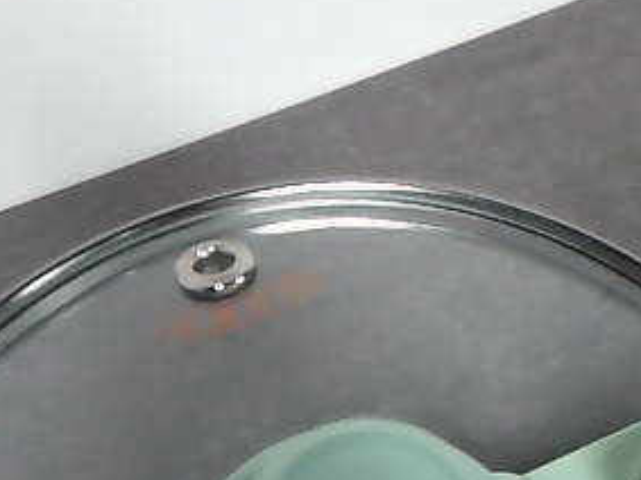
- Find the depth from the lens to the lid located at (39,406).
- 162 millimetres
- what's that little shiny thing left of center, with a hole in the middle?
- it's a small silver metal ring that looks like a steam vent.
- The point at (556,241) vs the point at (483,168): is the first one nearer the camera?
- Yes
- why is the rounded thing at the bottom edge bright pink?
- it isn't pink, it's a pale mint green.
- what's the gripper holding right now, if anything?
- can't tell from this view
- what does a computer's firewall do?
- it filters network traffic to block connections that aren't allowed.
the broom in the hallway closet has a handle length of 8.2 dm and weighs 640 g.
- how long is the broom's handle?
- the broom's handle is 8.2 dm long.
